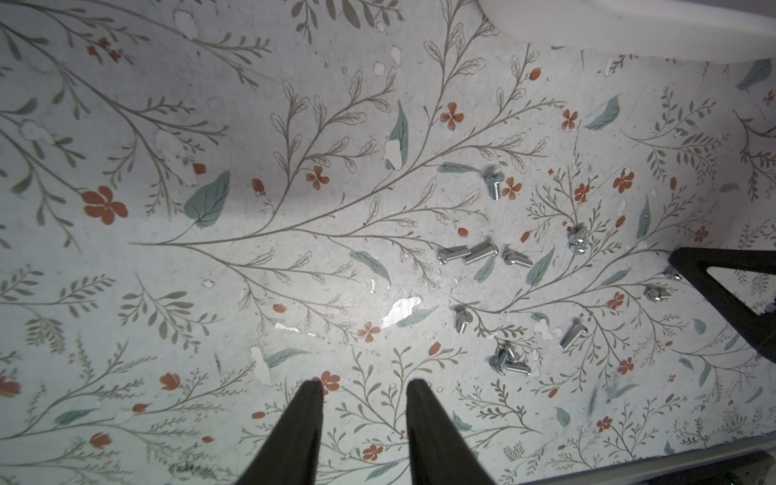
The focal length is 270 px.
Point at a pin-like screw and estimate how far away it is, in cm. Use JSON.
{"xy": [486, 249], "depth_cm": 18.2}
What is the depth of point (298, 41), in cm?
13.7
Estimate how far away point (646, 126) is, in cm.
18.7
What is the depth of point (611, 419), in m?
0.264
